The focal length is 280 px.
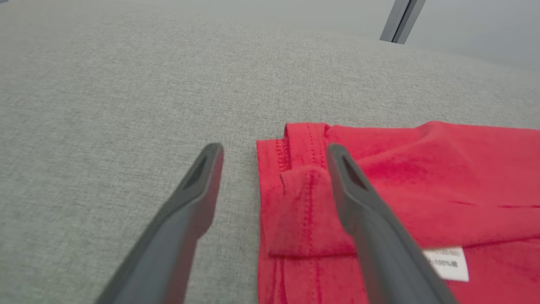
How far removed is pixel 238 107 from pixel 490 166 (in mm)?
196

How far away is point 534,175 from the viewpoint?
0.639 feet

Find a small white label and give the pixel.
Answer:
(447, 264)

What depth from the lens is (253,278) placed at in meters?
0.133

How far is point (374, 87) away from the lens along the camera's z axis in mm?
251

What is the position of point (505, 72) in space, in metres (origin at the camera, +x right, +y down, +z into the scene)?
(0.290, -0.097, 0.311)

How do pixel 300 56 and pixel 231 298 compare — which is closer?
pixel 231 298

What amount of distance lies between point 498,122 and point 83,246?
1.029 ft

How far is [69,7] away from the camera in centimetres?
32.4

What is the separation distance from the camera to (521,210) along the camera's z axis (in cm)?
16.9

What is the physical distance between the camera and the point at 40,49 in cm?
24.8

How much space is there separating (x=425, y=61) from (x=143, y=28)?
0.319 metres

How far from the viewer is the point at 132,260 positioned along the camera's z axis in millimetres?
64

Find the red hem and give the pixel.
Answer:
(290, 186)

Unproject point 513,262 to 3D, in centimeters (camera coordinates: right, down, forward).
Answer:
(14.1, 6.4, 15.2)

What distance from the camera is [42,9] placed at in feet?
1.036

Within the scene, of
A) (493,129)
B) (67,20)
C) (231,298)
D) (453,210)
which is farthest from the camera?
(67,20)

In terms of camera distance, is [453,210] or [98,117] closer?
[453,210]

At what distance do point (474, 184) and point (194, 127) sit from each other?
19.8cm
